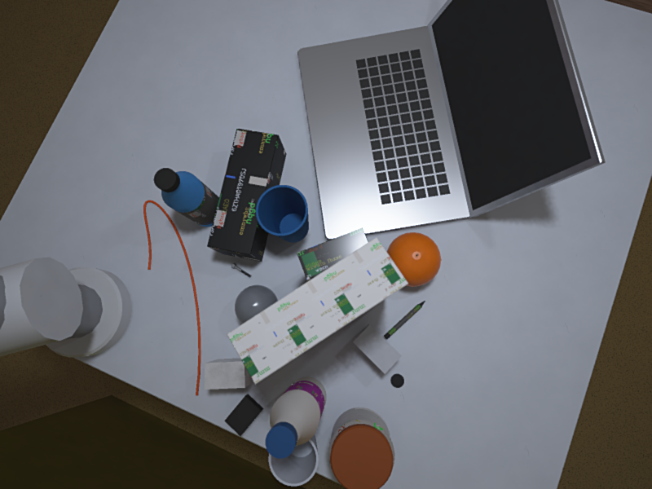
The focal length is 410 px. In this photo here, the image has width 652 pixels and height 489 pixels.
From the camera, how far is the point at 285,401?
0.480 m

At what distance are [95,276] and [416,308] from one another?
0.508 metres

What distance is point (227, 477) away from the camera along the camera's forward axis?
3.705ft

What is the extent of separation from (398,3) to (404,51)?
0.350ft

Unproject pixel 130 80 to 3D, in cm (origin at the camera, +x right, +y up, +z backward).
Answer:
(-35.7, 30.1, -74.5)

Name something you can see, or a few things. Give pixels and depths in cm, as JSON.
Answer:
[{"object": "bottle", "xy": [187, 196], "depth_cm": 56.2}, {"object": "ball", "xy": [253, 301], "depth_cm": 59.1}, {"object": "block", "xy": [226, 374], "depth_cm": 58.4}]

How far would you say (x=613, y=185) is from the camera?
2.136ft

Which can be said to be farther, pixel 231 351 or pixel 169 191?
pixel 231 351

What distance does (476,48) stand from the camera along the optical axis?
609 mm

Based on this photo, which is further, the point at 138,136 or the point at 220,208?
the point at 138,136

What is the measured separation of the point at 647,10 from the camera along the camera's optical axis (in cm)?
69.5

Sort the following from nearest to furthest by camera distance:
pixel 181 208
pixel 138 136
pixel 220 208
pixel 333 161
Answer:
pixel 181 208 < pixel 220 208 < pixel 333 161 < pixel 138 136

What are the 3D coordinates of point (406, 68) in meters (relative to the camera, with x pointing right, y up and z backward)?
(0.138, 0.301, -0.697)

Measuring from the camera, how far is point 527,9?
1.716 feet

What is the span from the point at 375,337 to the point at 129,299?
40.2cm

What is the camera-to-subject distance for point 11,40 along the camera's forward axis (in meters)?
1.615

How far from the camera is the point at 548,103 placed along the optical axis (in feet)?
1.657

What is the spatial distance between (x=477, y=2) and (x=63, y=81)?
158.8 centimetres
